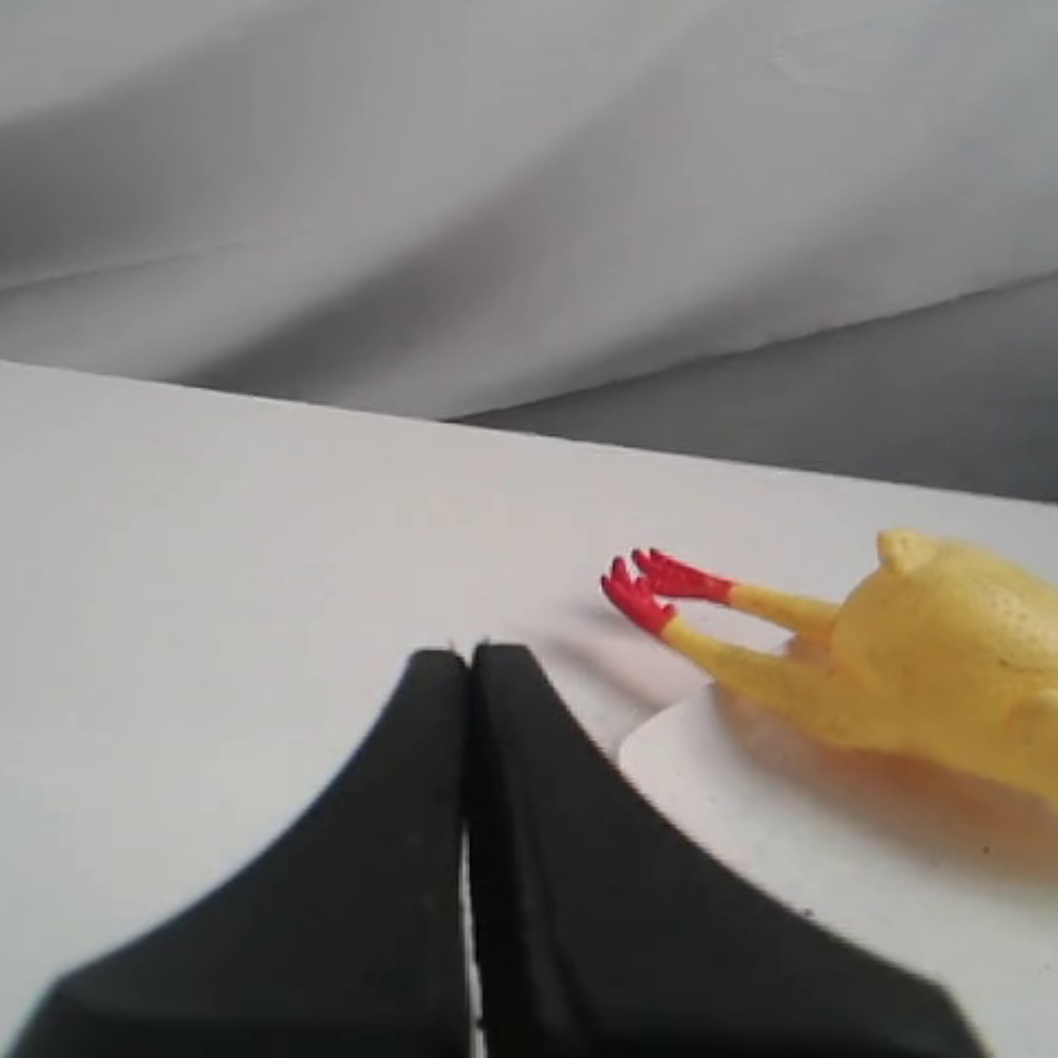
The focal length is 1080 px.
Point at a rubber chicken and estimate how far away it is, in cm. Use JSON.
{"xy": [995, 673], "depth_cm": 37.2}
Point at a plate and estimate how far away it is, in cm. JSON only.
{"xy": [796, 827], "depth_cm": 39.5}
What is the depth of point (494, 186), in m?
0.815
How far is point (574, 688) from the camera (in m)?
0.464
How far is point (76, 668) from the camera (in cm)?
44.2
